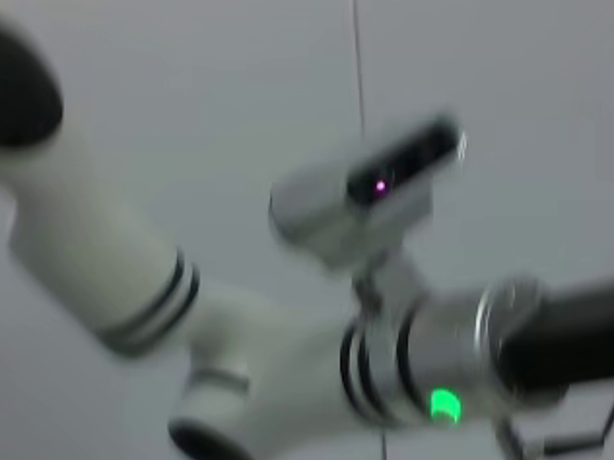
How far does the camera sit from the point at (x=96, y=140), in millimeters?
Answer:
833mm
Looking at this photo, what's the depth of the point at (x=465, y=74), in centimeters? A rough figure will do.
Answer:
85cm
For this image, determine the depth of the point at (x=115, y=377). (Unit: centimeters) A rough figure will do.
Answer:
84cm
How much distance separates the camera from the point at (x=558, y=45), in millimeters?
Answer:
858mm
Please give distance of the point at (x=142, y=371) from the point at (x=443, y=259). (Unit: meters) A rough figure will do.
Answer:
0.23m
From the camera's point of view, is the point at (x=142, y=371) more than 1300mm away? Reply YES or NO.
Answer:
NO
